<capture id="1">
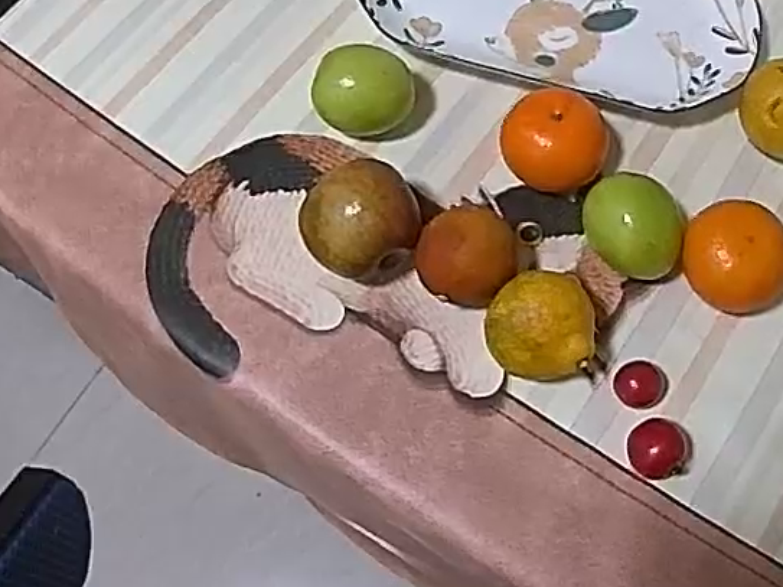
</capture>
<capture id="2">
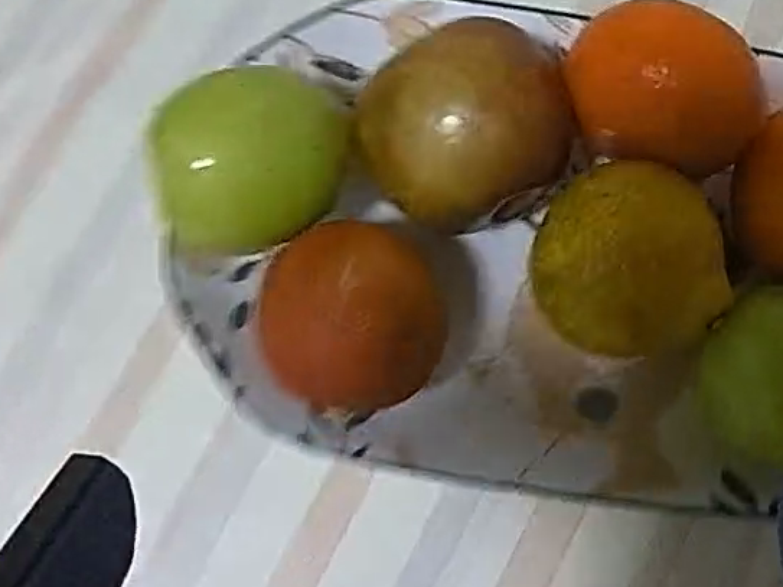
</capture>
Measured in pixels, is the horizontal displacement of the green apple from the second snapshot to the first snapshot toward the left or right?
right
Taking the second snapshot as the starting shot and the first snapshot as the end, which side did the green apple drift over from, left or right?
left
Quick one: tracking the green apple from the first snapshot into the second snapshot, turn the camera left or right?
left
